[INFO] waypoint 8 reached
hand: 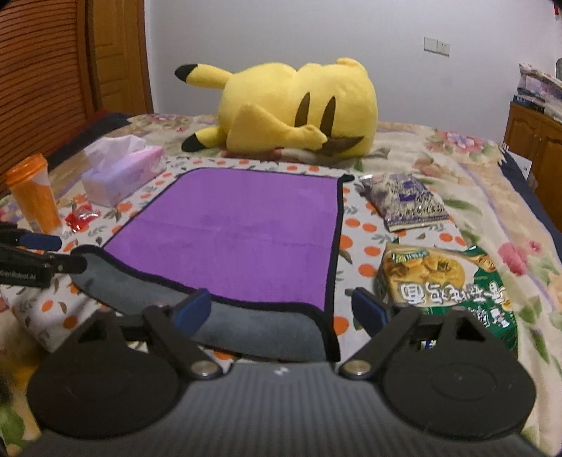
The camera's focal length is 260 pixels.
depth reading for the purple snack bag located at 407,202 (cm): 35
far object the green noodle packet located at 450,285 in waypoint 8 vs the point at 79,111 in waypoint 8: point at 79,111 in waypoint 8
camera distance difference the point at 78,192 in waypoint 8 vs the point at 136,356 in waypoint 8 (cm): 38
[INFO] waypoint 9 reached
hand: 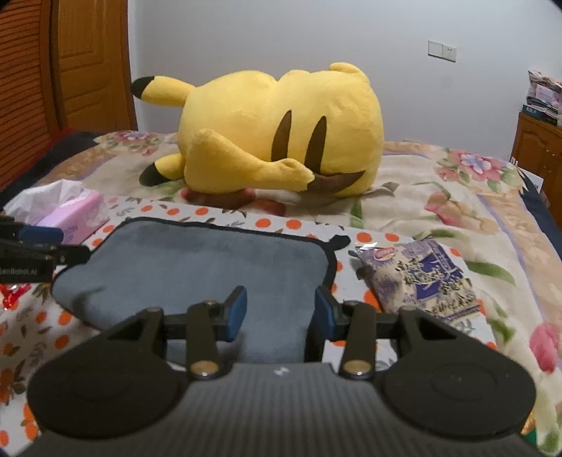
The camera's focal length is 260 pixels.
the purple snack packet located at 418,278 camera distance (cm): 23
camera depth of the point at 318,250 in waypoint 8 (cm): 30
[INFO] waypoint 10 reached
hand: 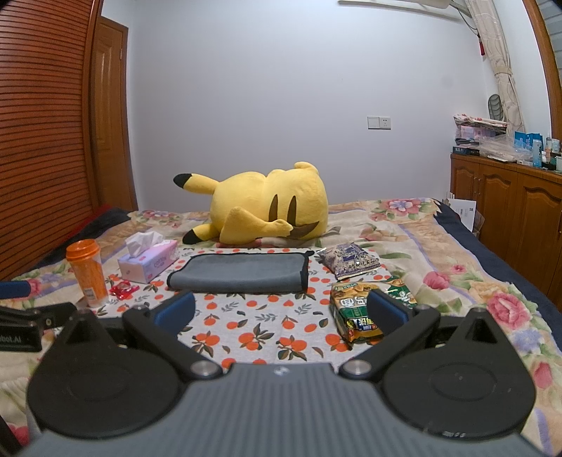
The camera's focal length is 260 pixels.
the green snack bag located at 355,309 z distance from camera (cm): 38
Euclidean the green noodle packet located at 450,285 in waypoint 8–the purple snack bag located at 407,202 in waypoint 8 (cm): 17
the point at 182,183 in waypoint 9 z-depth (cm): 53
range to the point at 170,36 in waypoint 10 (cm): 158
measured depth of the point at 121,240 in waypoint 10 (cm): 84
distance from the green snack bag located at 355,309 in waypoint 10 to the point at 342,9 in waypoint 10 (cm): 211
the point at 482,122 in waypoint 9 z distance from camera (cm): 111
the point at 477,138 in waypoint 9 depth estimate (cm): 117
